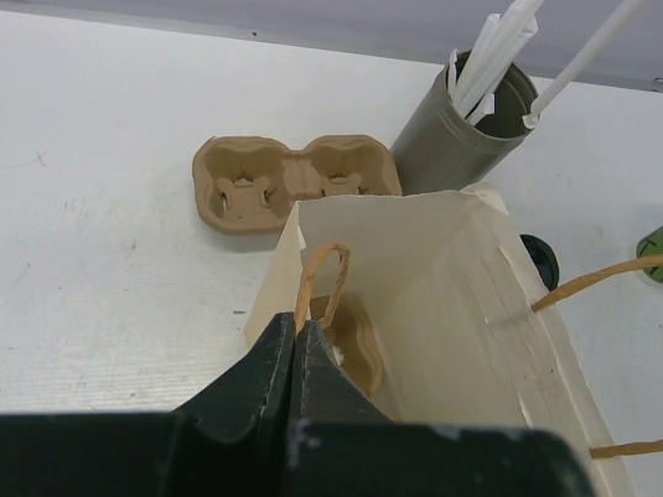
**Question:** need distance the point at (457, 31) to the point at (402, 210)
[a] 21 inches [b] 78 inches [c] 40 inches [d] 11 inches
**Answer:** a

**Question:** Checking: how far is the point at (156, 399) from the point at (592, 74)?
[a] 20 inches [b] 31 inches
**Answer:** b

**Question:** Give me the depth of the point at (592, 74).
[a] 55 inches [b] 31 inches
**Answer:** b

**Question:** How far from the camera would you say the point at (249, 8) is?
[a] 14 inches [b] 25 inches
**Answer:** b

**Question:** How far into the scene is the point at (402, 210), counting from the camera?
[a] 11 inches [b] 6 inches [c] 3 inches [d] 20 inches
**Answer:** a

